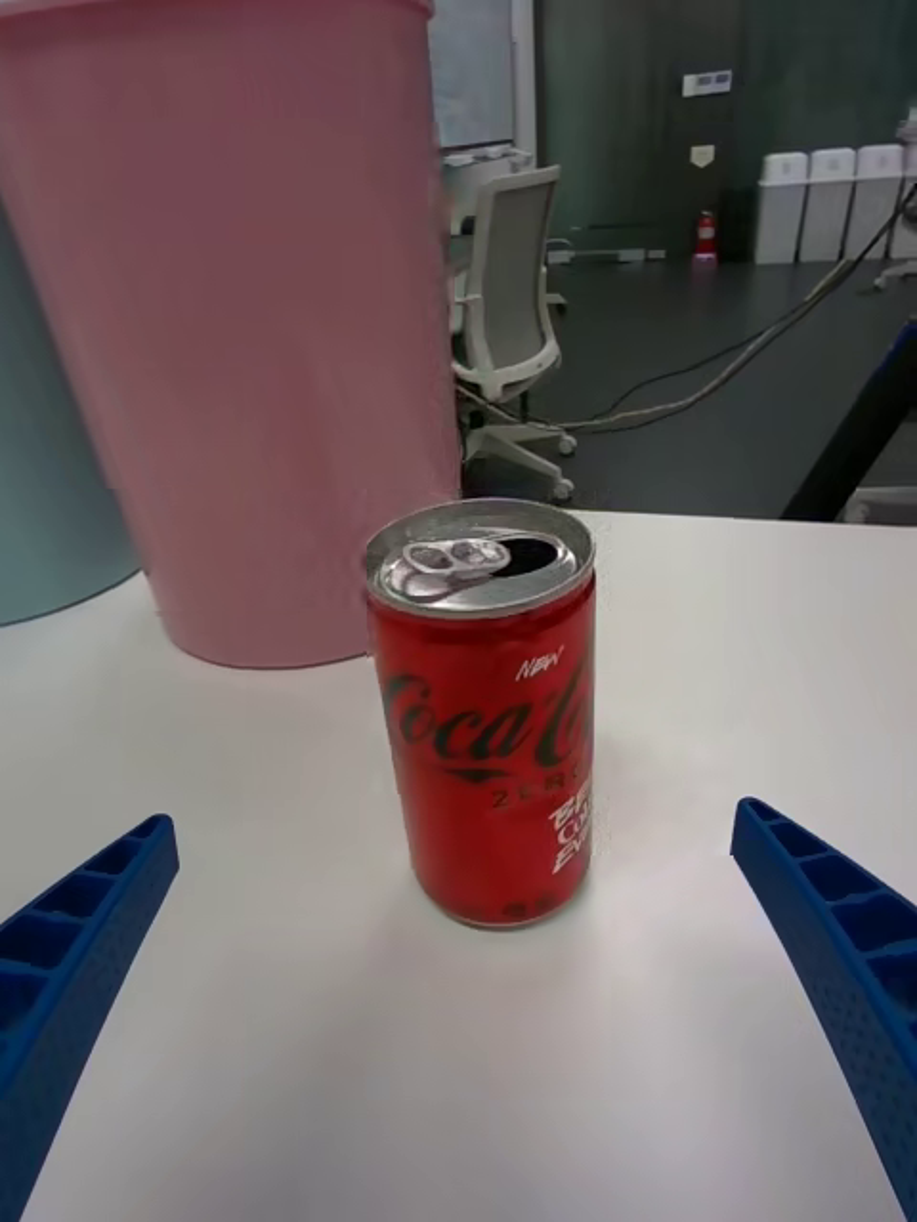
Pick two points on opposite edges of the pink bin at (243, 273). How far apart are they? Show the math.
Real span ≈ 13.8 cm
Opposite edges: (58, 339), (443, 314)
Span in the image = √((443 − 58)² + (339 − 314)²) = 386 px
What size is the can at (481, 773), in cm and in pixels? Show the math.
Real span ≈ 11.1 cm
Opposite edges: (481, 501), (481, 925)
Span in the image = 925 − 501 = 424 px
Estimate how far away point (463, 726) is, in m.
0.161
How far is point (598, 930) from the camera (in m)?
0.198
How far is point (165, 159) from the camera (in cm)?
20.9
